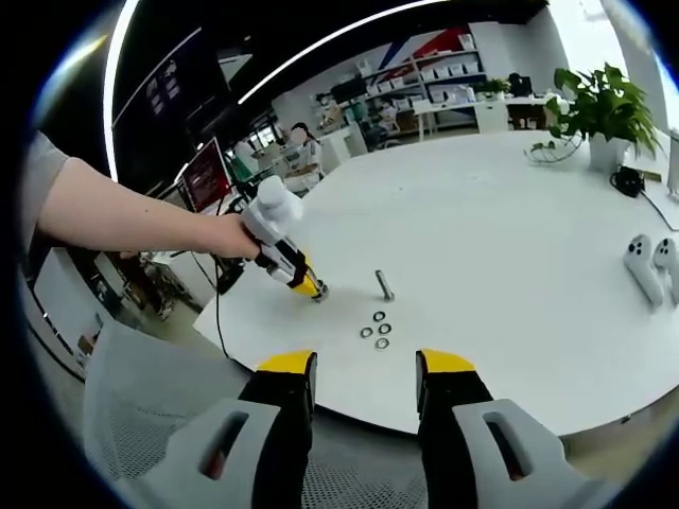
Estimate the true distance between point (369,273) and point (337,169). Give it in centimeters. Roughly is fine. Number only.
92

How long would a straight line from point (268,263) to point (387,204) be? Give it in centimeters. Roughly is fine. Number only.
40

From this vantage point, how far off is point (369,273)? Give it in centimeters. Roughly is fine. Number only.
42

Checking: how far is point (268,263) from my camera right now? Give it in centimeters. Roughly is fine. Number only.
32

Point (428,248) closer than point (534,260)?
No

